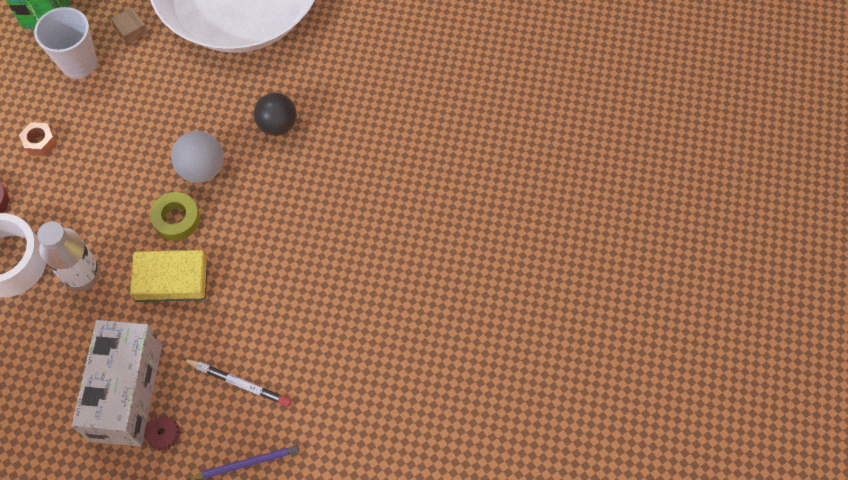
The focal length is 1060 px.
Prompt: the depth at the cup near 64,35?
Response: ~1.44 m

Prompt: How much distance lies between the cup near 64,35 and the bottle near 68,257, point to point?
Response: ~0.36 m

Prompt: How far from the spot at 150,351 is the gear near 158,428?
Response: ~0.09 m

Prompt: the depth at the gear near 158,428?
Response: ~1.24 m

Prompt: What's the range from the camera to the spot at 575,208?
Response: ~1.38 m

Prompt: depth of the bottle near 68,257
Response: ~1.25 m

